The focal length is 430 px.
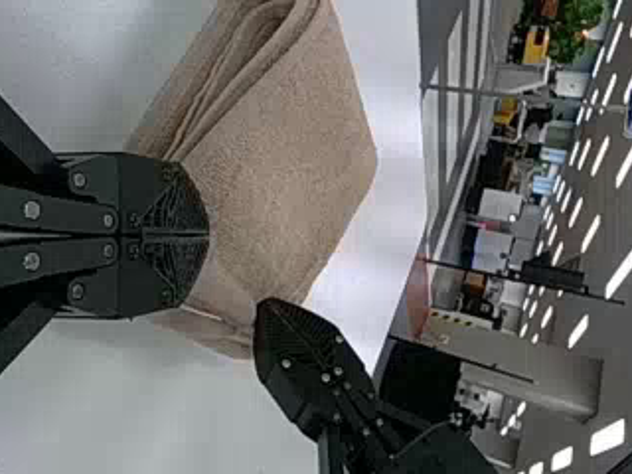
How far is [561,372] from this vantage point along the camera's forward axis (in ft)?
19.998

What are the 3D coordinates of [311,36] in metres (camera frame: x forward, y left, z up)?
(0.244, 0.002, 0.115)

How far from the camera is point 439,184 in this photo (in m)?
5.332

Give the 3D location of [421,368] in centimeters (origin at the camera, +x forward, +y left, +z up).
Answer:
(446.3, -112.6, -139.6)

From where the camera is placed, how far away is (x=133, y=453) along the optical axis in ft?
0.823

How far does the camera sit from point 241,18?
237 millimetres

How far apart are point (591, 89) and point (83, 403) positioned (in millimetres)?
12182

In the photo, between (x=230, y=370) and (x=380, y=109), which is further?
(x=380, y=109)

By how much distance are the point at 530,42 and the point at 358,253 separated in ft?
28.663

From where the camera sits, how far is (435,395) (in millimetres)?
4454

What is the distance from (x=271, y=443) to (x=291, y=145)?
0.302 m

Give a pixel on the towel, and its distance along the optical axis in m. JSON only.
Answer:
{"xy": [289, 168], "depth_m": 0.274}

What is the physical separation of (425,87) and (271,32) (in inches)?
135.88

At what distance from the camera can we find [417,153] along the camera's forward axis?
2.238 ft

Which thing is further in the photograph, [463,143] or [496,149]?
[496,149]

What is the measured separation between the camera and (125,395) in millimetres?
236

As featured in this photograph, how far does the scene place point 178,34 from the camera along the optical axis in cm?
21.4

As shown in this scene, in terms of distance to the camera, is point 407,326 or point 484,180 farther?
point 484,180
